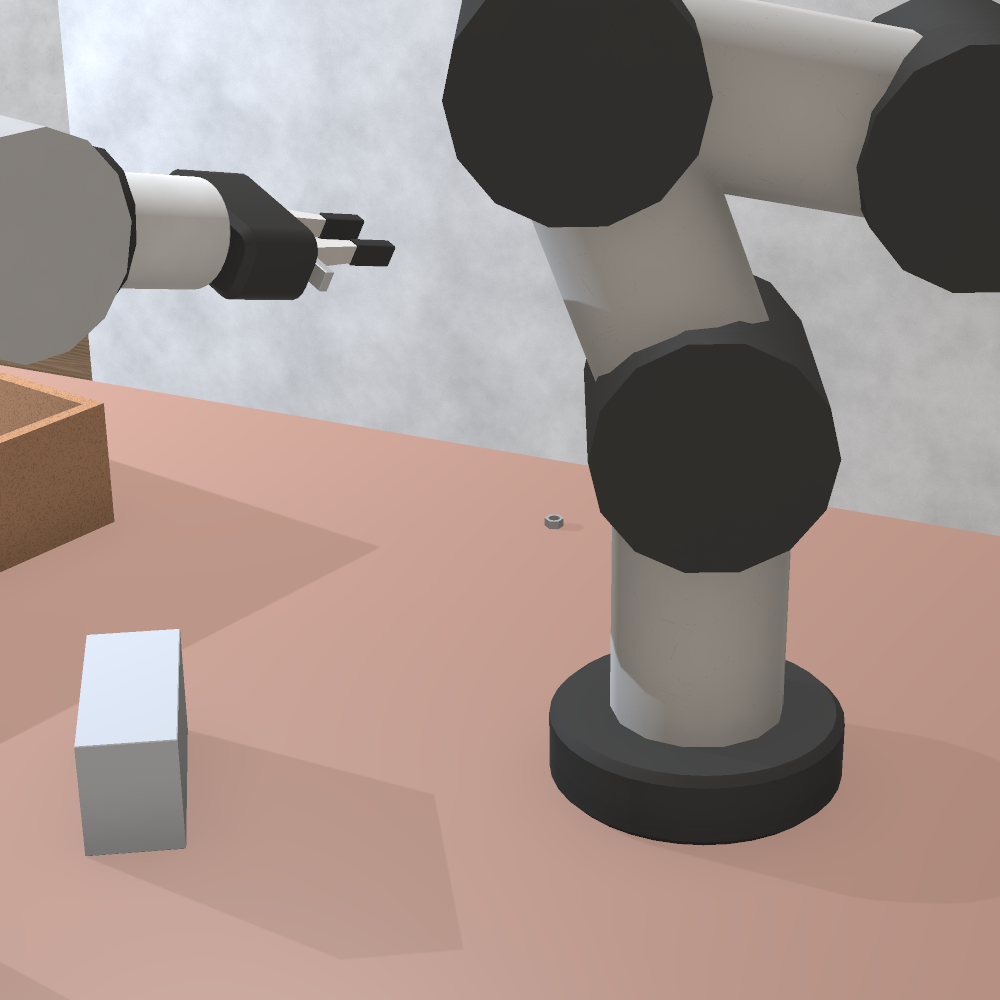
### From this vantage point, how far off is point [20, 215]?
Around 94.5 centimetres.

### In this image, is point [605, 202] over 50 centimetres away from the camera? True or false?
true

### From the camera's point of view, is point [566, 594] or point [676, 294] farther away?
Point [566, 594] is further.

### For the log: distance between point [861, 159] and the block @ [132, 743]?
It comes to 39.0 centimetres.

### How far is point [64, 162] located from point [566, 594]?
approx 37.4 centimetres

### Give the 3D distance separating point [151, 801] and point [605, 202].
Straight line: 32.6 centimetres.

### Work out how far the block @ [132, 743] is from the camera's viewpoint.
The depth is 91.4 centimetres.

